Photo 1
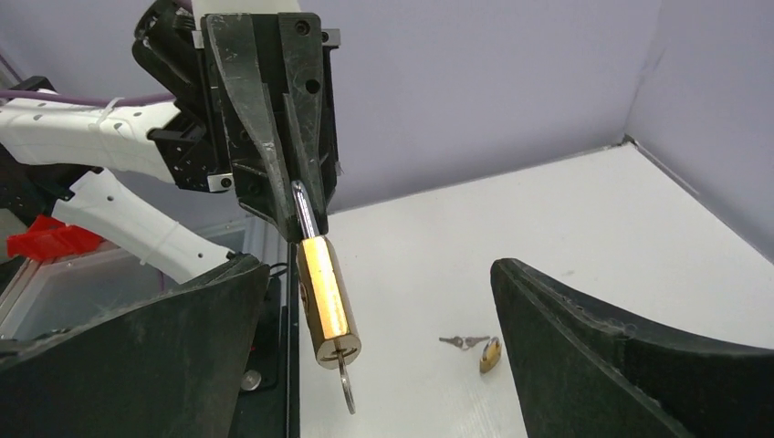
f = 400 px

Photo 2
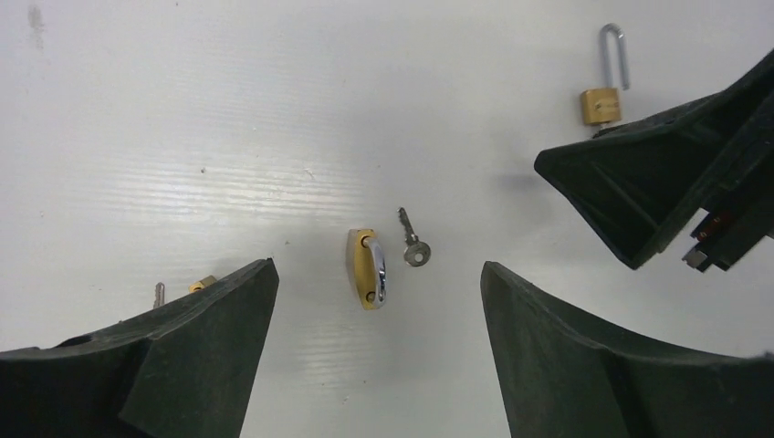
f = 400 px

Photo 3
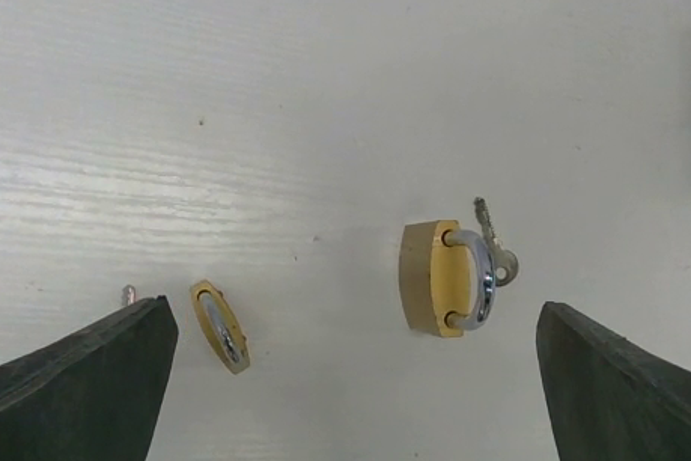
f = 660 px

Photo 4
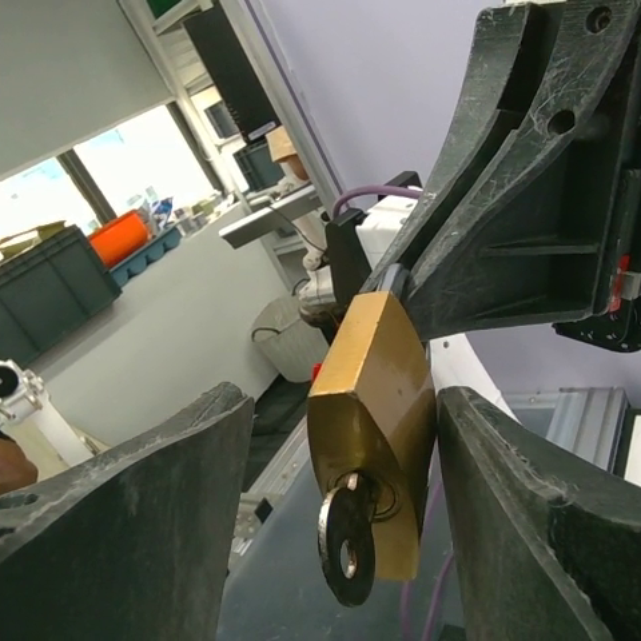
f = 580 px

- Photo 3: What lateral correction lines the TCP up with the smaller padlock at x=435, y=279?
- 0.027 m to the right
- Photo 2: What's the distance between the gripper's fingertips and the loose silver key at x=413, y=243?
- ~0.130 m
